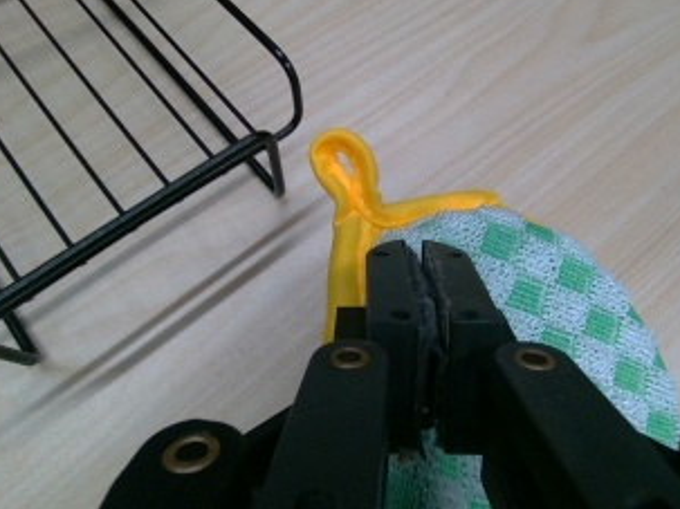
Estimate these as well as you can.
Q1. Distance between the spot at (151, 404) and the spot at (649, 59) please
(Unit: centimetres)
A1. Approximately 27.4 centimetres.

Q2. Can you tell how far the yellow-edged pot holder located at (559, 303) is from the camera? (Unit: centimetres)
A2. Maybe 12.8 centimetres.

